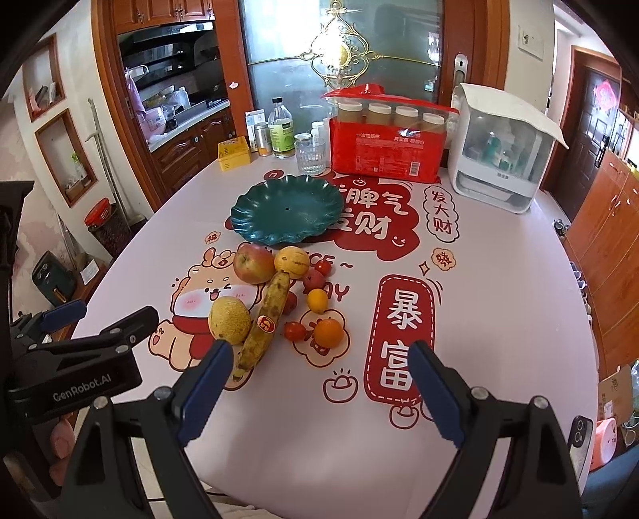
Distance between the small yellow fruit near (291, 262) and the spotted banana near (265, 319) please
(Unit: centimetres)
10.0
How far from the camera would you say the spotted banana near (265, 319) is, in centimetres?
31.1
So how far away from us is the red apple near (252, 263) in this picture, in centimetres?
35.9
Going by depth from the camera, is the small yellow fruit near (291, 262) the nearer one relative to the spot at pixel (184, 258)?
yes
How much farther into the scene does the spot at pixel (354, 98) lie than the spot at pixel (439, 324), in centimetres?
12.3
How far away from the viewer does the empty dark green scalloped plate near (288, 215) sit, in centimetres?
49.8
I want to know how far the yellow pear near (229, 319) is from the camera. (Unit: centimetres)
28.8
